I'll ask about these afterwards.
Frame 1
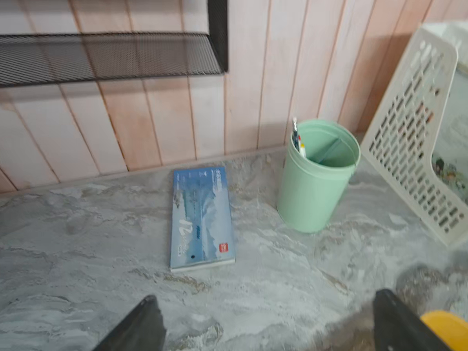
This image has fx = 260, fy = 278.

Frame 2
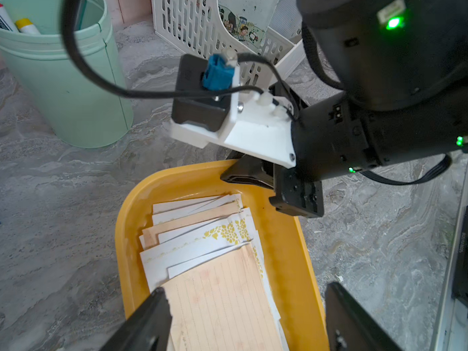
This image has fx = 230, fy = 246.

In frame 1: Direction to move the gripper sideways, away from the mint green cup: left.
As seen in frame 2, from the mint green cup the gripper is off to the right.
